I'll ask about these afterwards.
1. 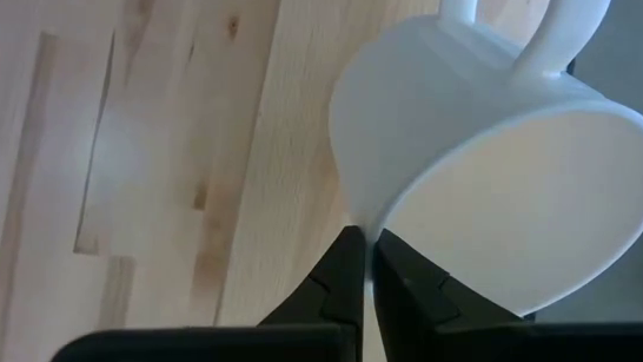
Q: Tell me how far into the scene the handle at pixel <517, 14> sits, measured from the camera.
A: 23.7 cm
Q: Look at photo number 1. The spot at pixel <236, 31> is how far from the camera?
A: 32.4 cm
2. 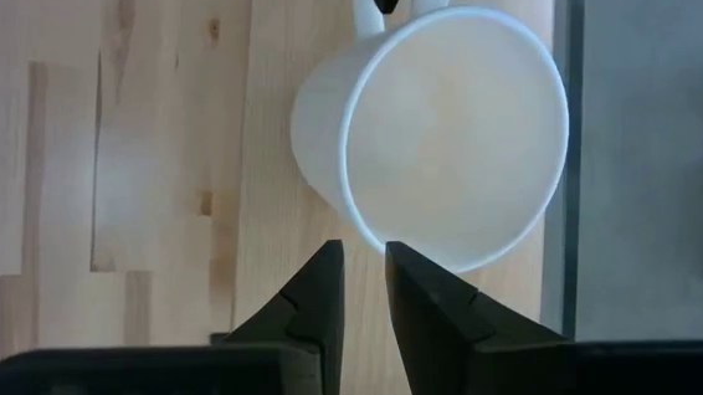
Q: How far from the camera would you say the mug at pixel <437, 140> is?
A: 18.2 cm
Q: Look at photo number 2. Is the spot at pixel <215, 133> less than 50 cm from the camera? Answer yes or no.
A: yes
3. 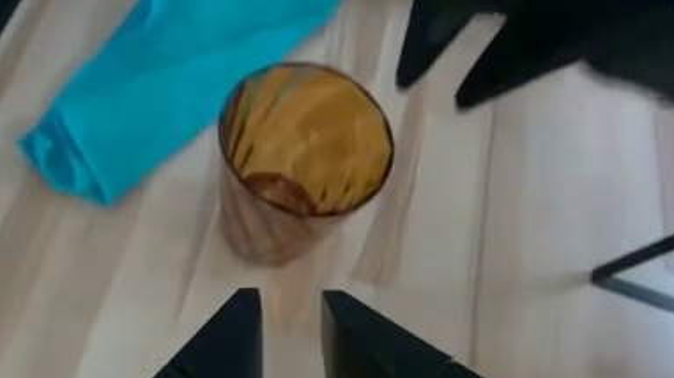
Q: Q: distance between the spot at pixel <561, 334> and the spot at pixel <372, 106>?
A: 22.0 cm
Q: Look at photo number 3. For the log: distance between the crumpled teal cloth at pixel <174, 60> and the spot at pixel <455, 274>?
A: 24.8 cm
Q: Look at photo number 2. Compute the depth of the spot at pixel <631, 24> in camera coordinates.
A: 173.7 cm
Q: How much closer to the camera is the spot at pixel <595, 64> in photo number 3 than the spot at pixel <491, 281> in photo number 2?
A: 5.5 cm
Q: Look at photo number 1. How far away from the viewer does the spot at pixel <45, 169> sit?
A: 28.3 cm
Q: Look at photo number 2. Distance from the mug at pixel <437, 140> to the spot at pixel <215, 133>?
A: 21.4 cm
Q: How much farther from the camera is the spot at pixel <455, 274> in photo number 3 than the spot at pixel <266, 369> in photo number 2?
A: 37.5 cm
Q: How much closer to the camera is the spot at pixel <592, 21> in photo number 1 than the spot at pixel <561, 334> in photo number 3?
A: 32.1 cm
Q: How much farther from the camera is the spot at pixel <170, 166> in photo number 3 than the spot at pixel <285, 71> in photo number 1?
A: 19.5 cm
